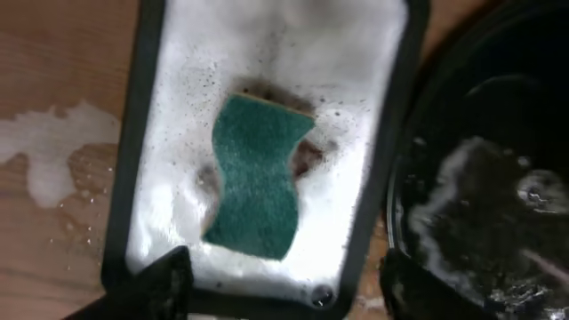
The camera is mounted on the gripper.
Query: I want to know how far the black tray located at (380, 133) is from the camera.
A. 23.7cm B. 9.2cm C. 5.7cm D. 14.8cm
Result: A. 23.7cm
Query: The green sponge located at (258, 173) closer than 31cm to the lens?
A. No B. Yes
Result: B. Yes
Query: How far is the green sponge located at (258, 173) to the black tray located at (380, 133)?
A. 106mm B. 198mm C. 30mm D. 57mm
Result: A. 106mm
